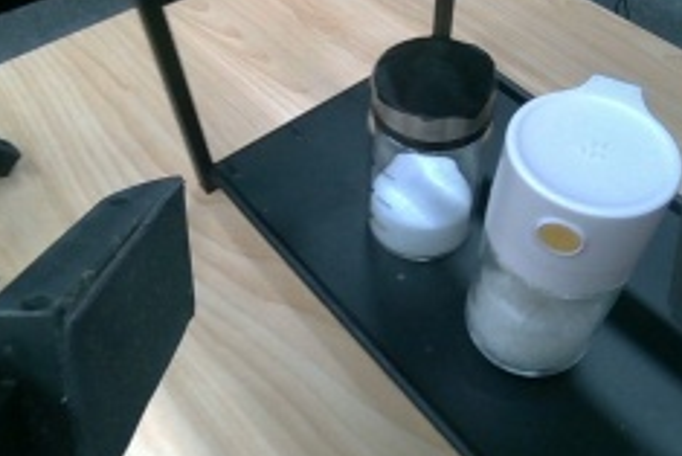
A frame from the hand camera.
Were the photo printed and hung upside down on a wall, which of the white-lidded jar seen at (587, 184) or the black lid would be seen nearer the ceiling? the white-lidded jar
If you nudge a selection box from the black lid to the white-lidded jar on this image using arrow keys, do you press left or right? right
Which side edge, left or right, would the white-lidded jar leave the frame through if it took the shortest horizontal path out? right
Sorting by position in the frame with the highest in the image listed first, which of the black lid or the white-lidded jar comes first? the black lid
